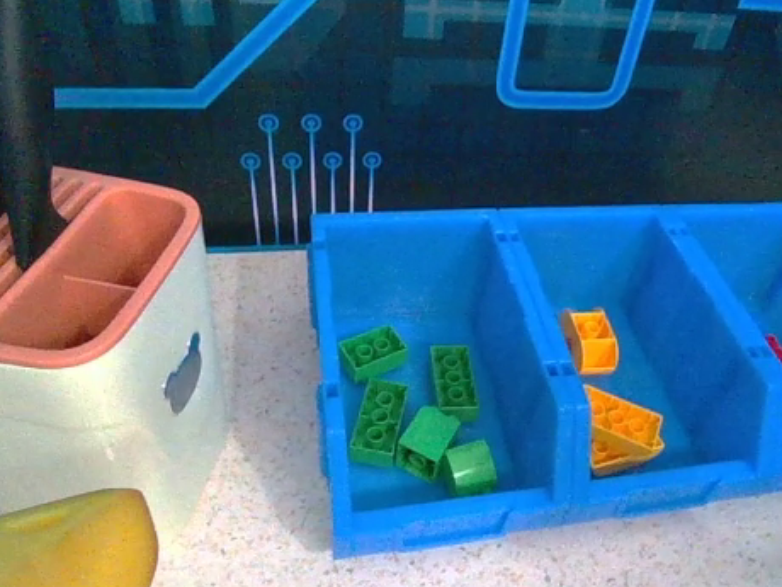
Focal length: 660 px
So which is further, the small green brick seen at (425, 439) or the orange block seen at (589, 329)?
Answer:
the orange block
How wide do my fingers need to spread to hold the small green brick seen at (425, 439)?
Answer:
about 3.2 cm
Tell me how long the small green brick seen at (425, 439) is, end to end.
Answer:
about 5.1 cm
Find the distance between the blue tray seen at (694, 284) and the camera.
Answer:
about 52.8 cm
